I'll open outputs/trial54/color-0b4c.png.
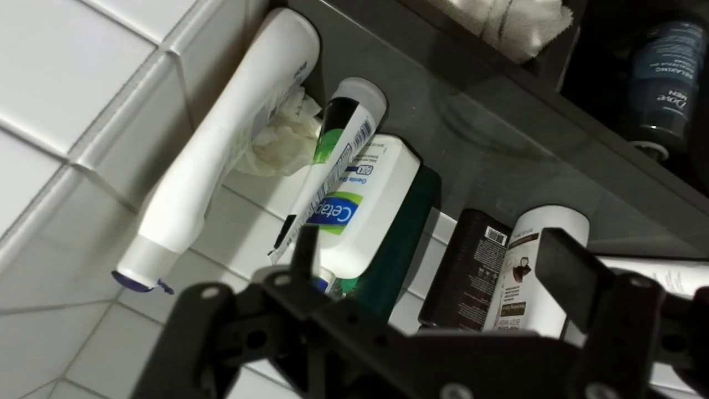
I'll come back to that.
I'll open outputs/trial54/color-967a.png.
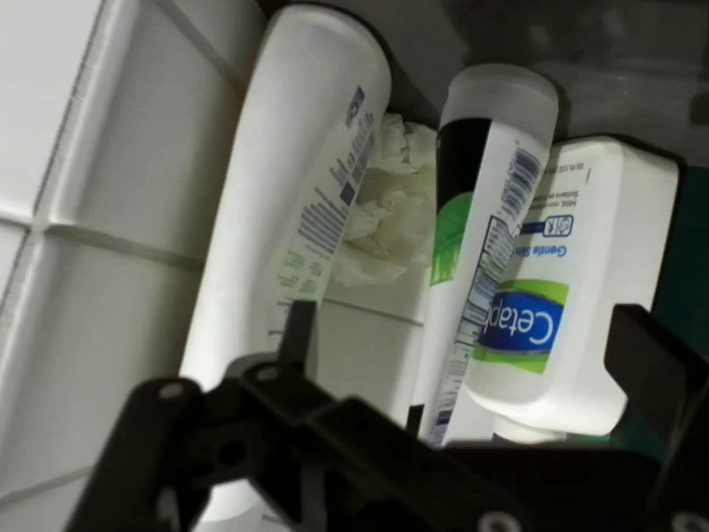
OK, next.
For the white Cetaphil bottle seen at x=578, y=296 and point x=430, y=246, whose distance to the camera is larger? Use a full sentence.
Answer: Out of the white Cetaphil bottle seen at x=578, y=296 and point x=430, y=246, the one further from the camera is point x=430, y=246.
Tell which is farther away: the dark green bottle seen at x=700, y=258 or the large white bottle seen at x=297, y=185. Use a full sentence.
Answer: Looking at the dark green bottle seen at x=700, y=258 and the large white bottle seen at x=297, y=185, the one further back is the dark green bottle.
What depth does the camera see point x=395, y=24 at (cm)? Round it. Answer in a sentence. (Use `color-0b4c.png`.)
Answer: The distance from the camera to point x=395, y=24 comes out to 30 centimetres.
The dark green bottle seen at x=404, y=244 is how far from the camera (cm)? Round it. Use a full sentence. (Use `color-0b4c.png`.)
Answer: From the lens, the dark green bottle seen at x=404, y=244 is about 39 centimetres away.
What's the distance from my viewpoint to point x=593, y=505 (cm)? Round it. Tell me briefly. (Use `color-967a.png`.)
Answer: Point x=593, y=505 has a depth from the camera of 8 centimetres.
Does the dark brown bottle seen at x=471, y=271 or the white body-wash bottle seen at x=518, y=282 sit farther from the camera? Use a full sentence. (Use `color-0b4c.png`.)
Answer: In terms of distance to the camera, between the dark brown bottle seen at x=471, y=271 and the white body-wash bottle seen at x=518, y=282 the larger belongs to the dark brown bottle.
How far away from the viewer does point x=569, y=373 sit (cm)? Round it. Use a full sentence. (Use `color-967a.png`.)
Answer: The estimated depth of point x=569, y=373 from the camera is 23 centimetres.
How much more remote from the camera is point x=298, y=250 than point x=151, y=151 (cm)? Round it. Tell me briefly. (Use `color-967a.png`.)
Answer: The extra depth of point x=298, y=250 over point x=151, y=151 is 4 centimetres.
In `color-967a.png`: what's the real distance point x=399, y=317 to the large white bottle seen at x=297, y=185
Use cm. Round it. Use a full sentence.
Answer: Taking depth into account, point x=399, y=317 and the large white bottle seen at x=297, y=185 are 18 centimetres apart.
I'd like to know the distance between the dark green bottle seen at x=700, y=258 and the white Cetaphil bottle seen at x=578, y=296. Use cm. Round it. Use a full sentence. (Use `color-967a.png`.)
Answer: Going straight from the dark green bottle seen at x=700, y=258 to the white Cetaphil bottle seen at x=578, y=296 covers 7 centimetres.
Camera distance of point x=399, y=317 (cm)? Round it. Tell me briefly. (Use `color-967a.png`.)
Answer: The distance between the lens and point x=399, y=317 is 36 centimetres.
